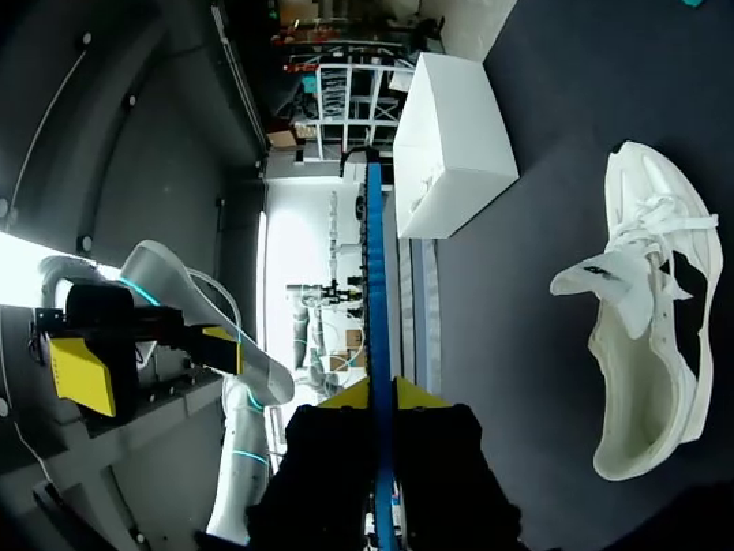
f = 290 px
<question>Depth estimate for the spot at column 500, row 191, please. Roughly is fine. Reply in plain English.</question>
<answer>Its depth is about 47 cm.</answer>
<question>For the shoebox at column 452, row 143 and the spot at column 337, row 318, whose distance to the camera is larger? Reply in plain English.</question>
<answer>The spot at column 337, row 318.</answer>
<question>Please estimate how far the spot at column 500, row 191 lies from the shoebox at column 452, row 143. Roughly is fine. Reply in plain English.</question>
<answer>~14 cm</answer>
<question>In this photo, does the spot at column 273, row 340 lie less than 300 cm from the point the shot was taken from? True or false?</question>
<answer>false</answer>
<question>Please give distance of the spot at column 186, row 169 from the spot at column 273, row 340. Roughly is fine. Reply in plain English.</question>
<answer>approx 309 cm</answer>
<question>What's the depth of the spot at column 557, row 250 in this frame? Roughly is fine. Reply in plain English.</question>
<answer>About 34 cm from the camera.</answer>
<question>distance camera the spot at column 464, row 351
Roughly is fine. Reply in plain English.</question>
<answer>It's roughly 67 cm from the lens.</answer>
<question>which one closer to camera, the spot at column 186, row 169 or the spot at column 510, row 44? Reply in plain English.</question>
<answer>The spot at column 510, row 44, it seems.</answer>
